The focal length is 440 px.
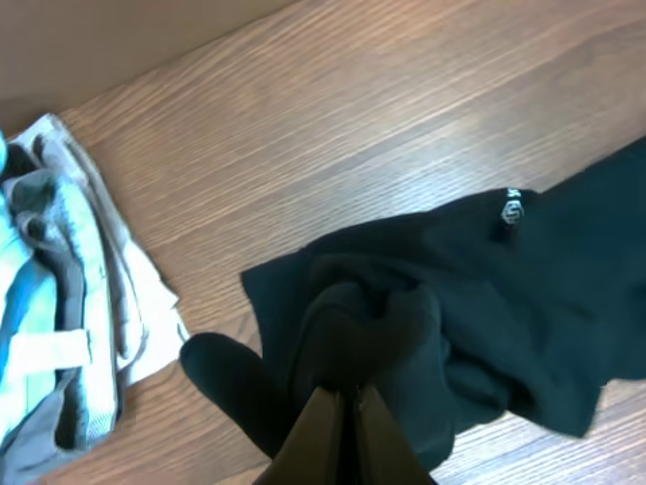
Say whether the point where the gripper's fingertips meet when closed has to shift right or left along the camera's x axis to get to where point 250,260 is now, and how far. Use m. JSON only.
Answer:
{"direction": "left", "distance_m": 0.069}

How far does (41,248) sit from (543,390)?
39.8 centimetres

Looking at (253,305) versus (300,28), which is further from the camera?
(300,28)

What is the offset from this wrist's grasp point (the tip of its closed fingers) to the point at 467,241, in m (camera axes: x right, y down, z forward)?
(0.115, -0.034, 0.261)

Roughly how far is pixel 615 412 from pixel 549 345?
0.085 m

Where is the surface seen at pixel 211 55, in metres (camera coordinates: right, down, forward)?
(-0.106, -0.179, 0.427)

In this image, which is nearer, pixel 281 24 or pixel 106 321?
pixel 106 321

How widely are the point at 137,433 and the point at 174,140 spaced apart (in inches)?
10.50

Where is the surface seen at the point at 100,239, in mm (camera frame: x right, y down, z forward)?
(-175, -3, 354)

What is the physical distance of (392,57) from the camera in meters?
0.403

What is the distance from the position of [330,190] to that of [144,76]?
21.6 centimetres

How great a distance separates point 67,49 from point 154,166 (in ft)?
0.370

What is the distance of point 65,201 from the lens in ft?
1.151

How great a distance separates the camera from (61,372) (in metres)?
0.326

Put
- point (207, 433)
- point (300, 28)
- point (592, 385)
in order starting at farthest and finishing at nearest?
point (300, 28), point (207, 433), point (592, 385)

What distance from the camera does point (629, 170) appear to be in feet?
1.121

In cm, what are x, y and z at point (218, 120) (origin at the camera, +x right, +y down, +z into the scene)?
(-9.8, -11.5, 41.8)

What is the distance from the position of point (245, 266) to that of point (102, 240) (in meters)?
0.121

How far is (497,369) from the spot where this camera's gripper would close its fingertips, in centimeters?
28.8

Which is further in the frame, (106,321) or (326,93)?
(326,93)

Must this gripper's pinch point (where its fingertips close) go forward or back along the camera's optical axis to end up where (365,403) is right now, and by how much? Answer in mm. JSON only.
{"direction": "back", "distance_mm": 17}

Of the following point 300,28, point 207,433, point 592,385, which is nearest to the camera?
point 592,385

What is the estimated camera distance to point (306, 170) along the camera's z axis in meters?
0.402

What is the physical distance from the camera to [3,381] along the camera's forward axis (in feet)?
0.977

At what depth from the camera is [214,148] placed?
416mm

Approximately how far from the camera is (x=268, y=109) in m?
0.413

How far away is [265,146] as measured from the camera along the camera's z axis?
16.12 inches
